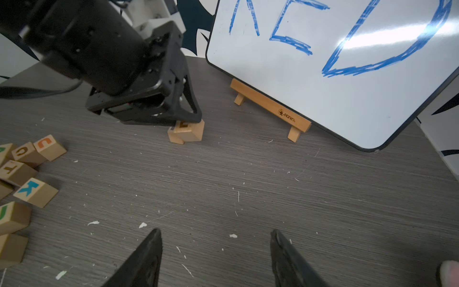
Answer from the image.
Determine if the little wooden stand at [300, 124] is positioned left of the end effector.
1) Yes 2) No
2) No
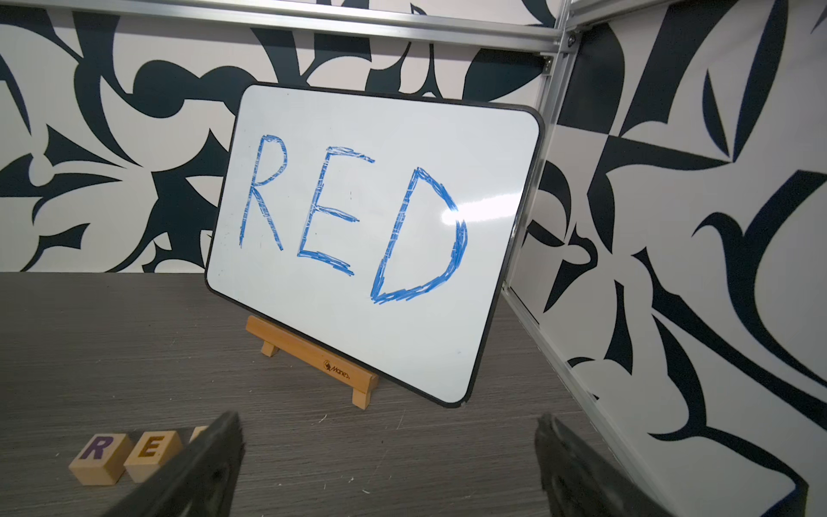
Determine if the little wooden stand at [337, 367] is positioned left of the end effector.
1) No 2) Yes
2) Yes
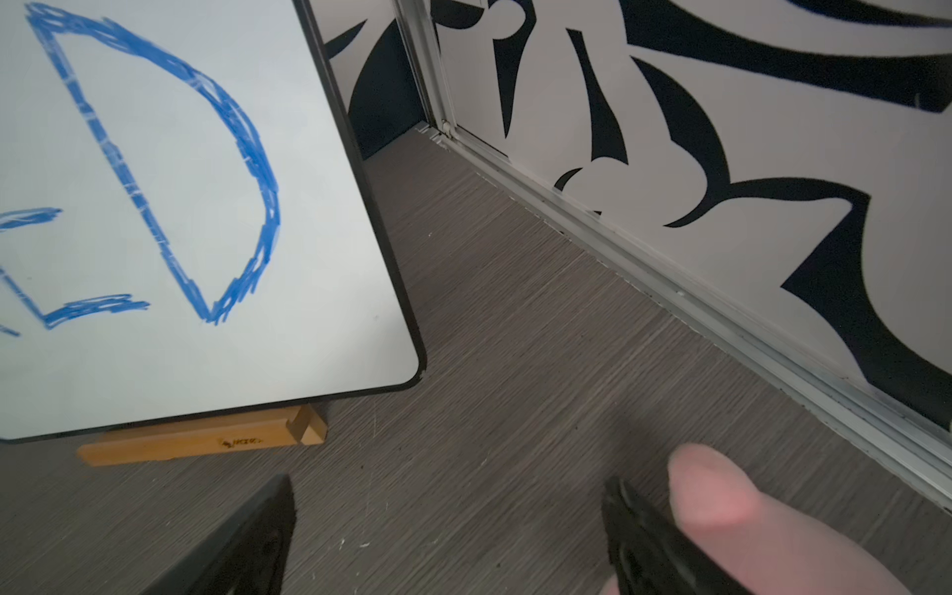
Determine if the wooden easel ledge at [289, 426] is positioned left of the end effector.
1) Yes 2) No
1) Yes
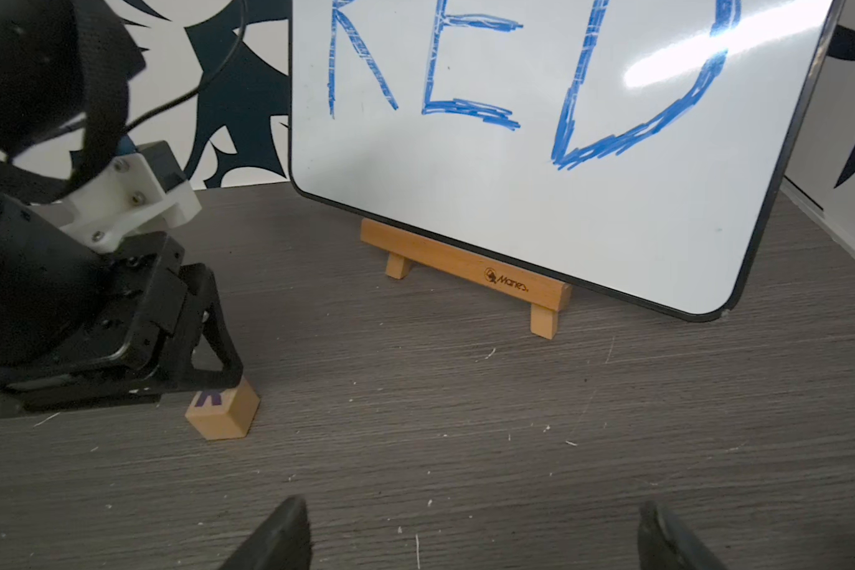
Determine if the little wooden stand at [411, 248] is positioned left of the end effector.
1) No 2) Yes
2) Yes
